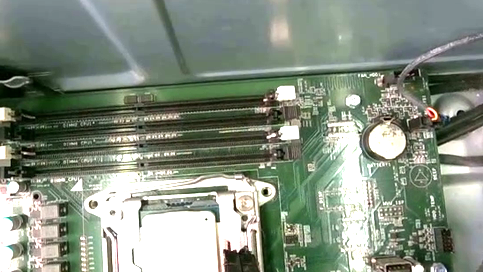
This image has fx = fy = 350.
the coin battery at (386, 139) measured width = 2.4cm
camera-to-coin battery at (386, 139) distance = 18.5cm
